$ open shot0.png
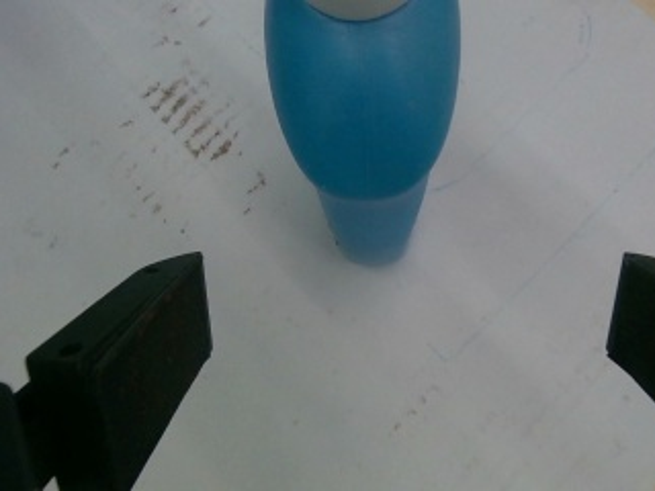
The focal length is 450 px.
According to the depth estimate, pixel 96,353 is 64 millimeters from the camera.
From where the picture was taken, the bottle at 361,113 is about 109 millimeters away.
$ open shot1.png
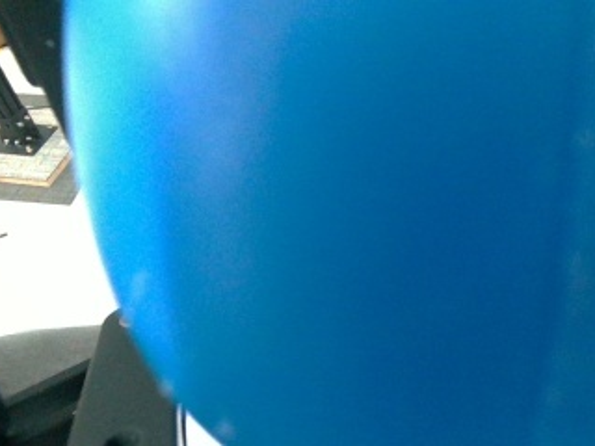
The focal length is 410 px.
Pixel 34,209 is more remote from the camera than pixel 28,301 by 244 millimeters.
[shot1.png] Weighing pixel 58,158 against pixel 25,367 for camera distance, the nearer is pixel 25,367.
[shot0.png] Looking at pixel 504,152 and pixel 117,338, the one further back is pixel 504,152.
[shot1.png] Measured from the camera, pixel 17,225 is 1288 millimeters away.
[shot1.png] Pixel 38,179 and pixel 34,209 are 155 millimeters apart.
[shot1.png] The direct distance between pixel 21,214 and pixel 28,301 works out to 372 millimeters.
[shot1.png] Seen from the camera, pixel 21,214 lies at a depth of 1322 millimeters.
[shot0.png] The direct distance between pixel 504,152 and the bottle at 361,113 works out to 190 millimeters.
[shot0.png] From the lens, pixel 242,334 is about 267 millimeters away.
